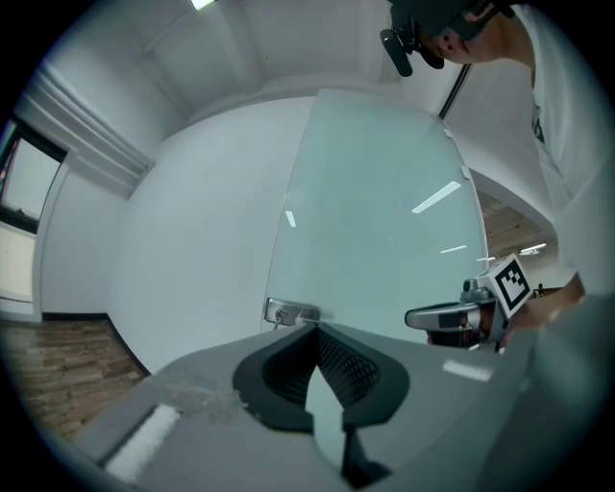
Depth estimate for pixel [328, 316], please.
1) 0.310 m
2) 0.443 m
2
